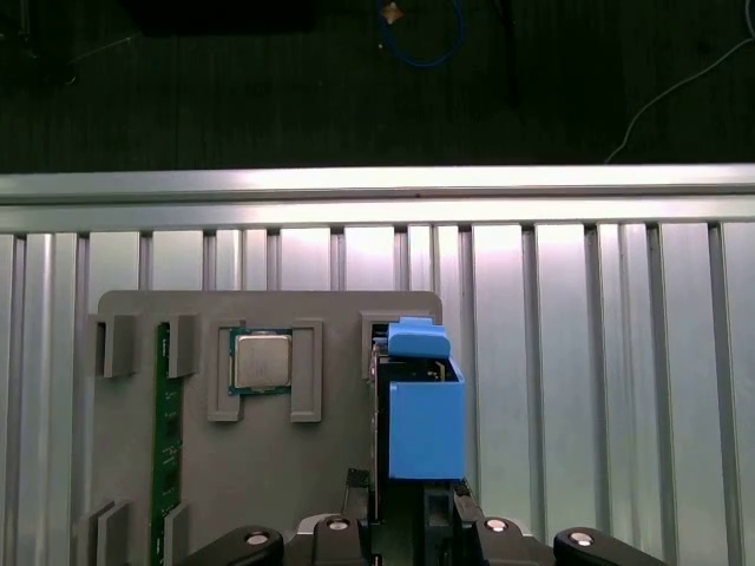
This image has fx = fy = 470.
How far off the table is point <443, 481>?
156mm
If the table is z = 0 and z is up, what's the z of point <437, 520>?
160mm
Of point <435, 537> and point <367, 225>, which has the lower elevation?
point <367, 225>
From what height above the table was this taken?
287mm
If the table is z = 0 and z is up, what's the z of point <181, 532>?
19mm
